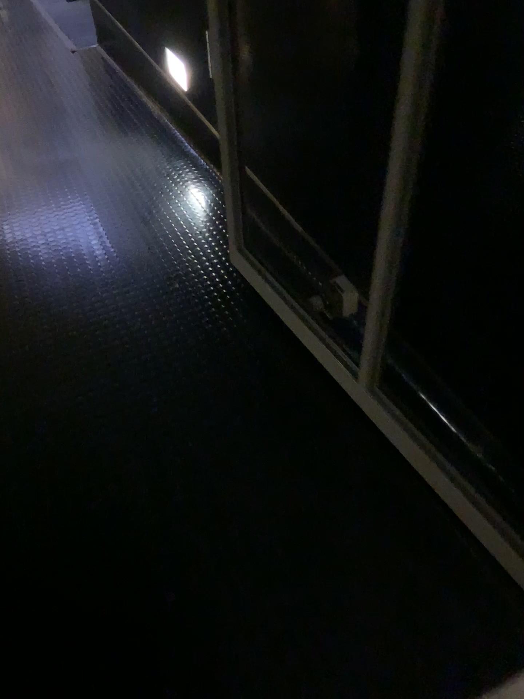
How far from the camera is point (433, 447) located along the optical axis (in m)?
1.27

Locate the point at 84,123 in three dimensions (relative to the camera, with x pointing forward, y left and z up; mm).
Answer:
(3102, 944, 1175)

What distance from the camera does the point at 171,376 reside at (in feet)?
5.32

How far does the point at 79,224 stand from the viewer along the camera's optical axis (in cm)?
230

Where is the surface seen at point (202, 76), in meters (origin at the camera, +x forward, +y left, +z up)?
(2.66, 0.27, 1.22)

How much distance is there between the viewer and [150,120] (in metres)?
3.04

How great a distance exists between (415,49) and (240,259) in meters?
0.98

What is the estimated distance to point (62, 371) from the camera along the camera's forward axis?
166 cm

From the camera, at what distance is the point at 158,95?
9.80 feet

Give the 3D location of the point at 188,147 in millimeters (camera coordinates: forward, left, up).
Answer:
(2730, 342, 918)

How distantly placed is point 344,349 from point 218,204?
1059 millimetres

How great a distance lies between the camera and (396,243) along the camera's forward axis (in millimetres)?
1081

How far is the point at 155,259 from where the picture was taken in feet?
6.80

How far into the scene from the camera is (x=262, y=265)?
173 cm
